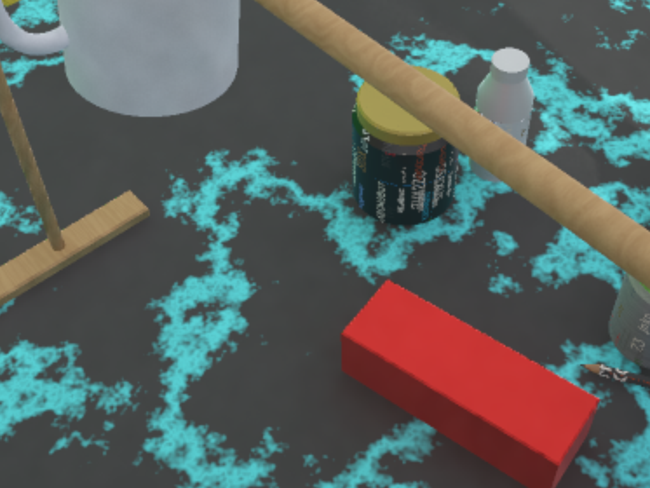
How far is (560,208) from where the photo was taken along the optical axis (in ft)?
0.777

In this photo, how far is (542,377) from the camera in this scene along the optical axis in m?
0.667

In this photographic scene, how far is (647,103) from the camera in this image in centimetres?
90.9

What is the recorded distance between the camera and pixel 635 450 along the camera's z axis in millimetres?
689

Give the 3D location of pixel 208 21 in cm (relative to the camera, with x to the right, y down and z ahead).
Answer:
(-5.3, -10.1, 43.5)

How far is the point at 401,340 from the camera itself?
2.258 ft

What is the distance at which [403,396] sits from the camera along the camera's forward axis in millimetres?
699

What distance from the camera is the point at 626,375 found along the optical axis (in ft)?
2.354

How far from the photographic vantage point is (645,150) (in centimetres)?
87.1

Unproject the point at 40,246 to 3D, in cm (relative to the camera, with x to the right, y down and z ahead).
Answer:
(-23.7, 0.2, 80.3)

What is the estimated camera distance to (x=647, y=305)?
676 millimetres
